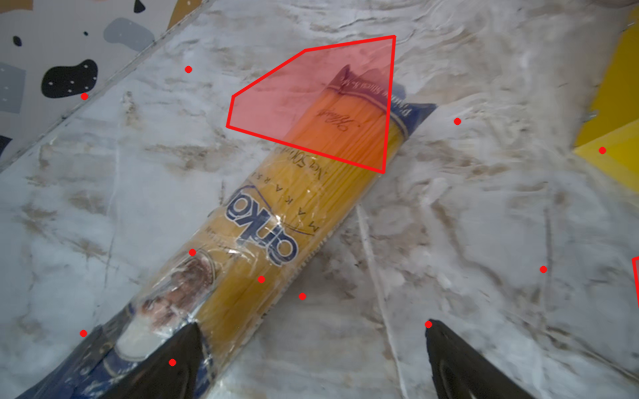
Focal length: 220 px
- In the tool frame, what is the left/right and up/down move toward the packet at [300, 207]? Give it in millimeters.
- 7 mm to the left, 30 mm up
